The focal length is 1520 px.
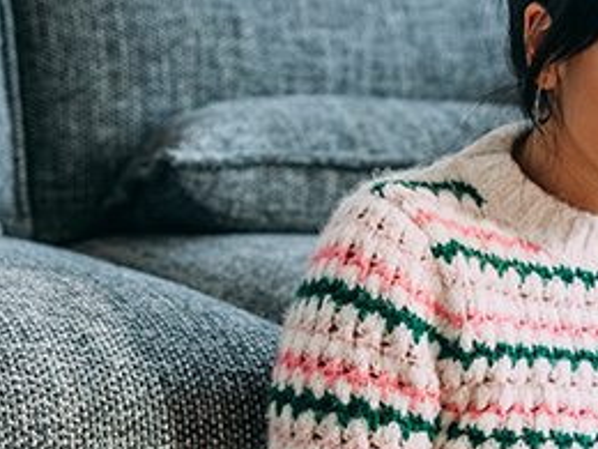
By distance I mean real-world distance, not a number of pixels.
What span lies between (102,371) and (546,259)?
0.30m

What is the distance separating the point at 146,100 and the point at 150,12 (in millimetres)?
101

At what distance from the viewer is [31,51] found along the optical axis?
1.73 m

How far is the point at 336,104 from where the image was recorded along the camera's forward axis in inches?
67.8

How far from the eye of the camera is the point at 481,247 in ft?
3.01

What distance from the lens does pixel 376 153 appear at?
1667 mm

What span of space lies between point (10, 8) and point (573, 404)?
1015 millimetres

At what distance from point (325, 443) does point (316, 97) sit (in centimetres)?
93

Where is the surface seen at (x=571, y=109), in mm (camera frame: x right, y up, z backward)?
(166, 70, -916)

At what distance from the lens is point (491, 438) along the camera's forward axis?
0.89 meters

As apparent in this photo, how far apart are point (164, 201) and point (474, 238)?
754mm

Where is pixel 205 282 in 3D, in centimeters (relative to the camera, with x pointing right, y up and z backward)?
(-9, -5, -144)

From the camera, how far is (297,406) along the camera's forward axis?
0.86 metres

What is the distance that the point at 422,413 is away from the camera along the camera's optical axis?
0.86 m

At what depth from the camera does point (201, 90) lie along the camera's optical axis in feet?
5.80

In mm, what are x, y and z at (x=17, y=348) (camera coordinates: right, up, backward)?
(-182, -81, -1018)

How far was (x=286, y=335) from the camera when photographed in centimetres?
90

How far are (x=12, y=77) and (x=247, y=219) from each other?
32cm
